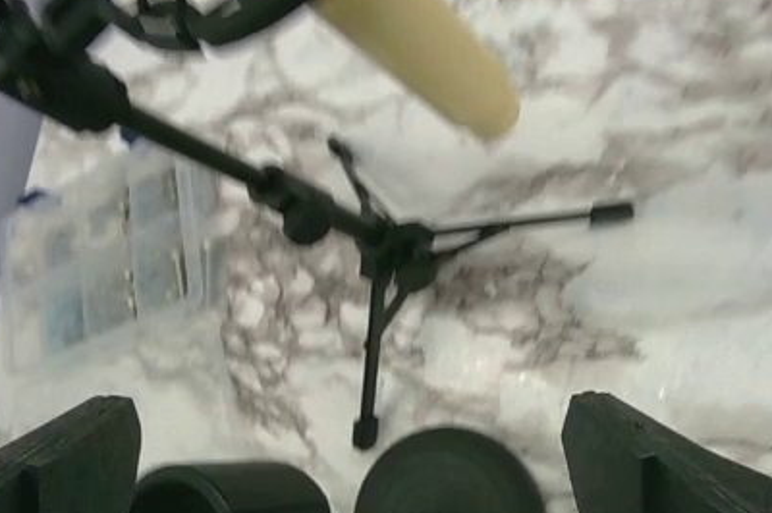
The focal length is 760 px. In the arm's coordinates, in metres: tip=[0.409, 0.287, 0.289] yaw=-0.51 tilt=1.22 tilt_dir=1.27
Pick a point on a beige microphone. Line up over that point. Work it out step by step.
Beige microphone: pixel (383, 2)
Where the gripper would land: (638, 485)
Error right in the picture ~ -0.015 m
Error up in the picture ~ 0.131 m
Picture right, in the arm's axes = (cos(yaw), sin(yaw)) = (cos(-0.51), sin(-0.51)) = (0.873, -0.488)
Picture up, in the arm's axes = (-sin(yaw), cos(yaw)) = (0.488, 0.873)
Move = error right * picture right + error up * picture up = -0.015 * (0.873, -0.488) + 0.131 * (0.488, 0.873) = (0.051, 0.122) m
Target = tip + move = (0.409, 0.287) + (0.051, 0.122) = (0.460, 0.409) m
Distance to move = sqrt(0.051**2 + 0.122**2) = 0.132 m
Lined up to begin with (within 0.02 m)? 0.132 >= 0.02, so no
